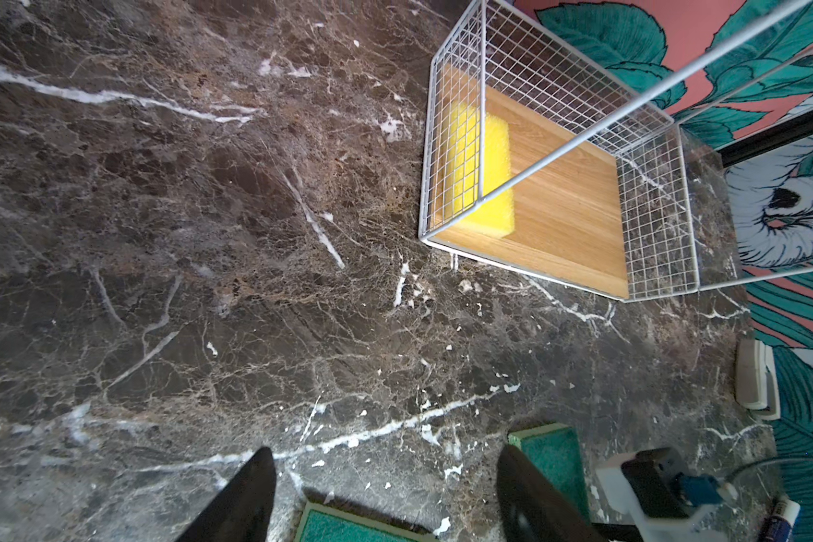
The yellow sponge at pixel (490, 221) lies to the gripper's right.
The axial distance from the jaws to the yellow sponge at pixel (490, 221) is 230 mm.
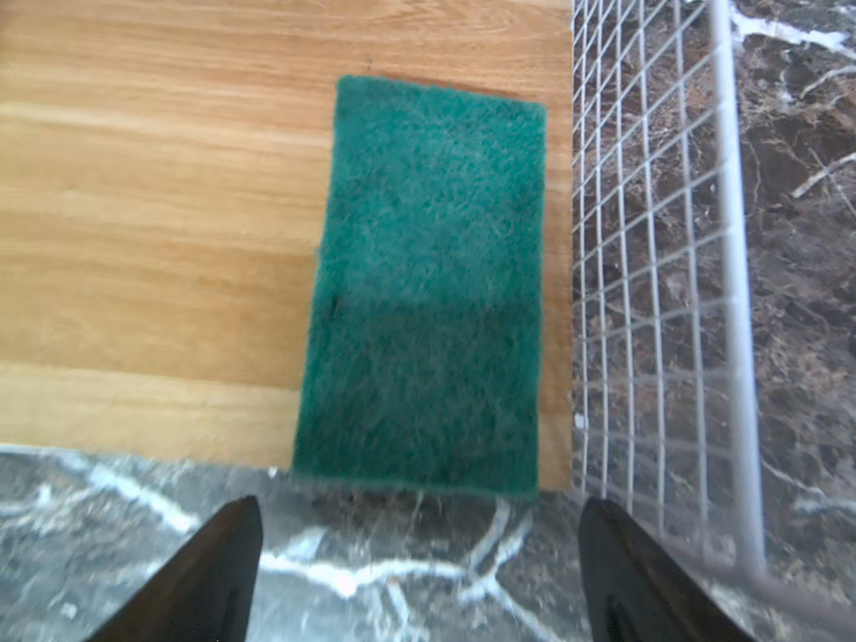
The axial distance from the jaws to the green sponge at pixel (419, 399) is 31 mm.
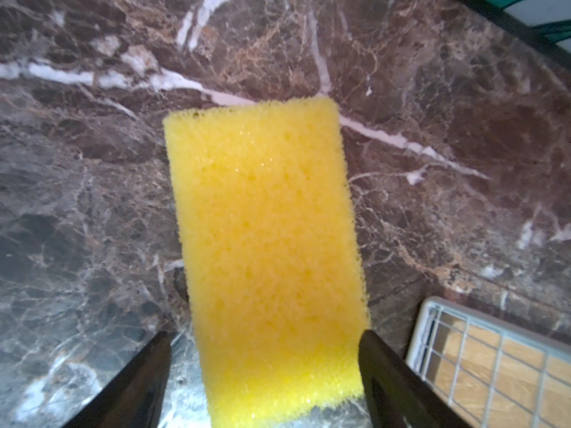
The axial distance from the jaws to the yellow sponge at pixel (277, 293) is 6 mm.
